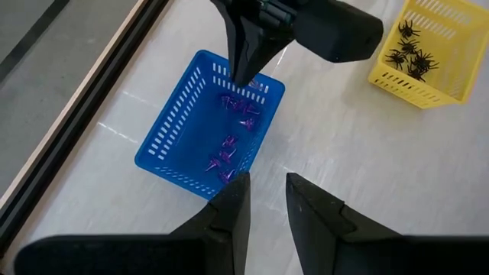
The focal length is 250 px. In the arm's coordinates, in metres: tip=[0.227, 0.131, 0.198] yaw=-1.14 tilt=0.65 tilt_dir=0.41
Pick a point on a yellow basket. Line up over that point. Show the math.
Yellow basket: pixel (451, 21)
Where the gripper would land: (253, 205)
Offset right in the picture: about 0.285 m
Offset up in the picture: about 0.249 m
Picture right, in the arm's axes = (cos(yaw), sin(yaw)) = (cos(-1.14), sin(-1.14)) = (0.418, -0.909)
Picture up, in the arm's axes = (-sin(yaw), cos(yaw)) = (0.909, 0.418)
Move = offset right * picture right + offset up * picture up = 0.285 * (0.418, -0.909) + 0.249 * (0.909, 0.418) = (0.345, -0.155) m
Target = tip + move = (0.227, 0.131) + (0.345, -0.155) = (0.572, -0.024) m
Distance to move = sqrt(0.345^2 + (-0.155)^2) = 0.378 m
Lined up already (within 0.02 m)? 0.378 >= 0.02, so no
